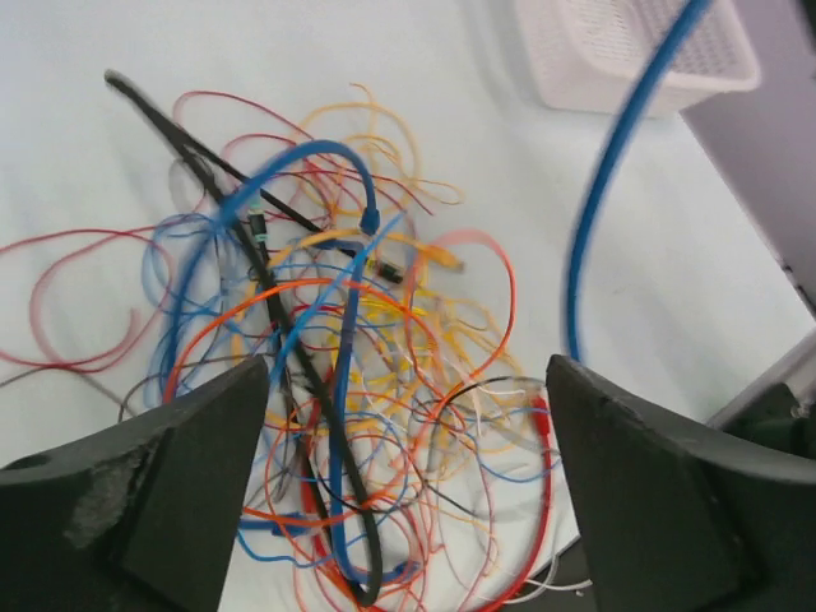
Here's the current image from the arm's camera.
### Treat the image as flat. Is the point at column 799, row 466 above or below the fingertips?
The point at column 799, row 466 appears below the fingertips in the image.

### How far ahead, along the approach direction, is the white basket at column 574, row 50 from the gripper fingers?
Still 0.399 meters.

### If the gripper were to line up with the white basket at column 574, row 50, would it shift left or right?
I'm going with right.

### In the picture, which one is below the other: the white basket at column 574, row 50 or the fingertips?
In the picture, the fingertips are below the white basket at column 574, row 50.

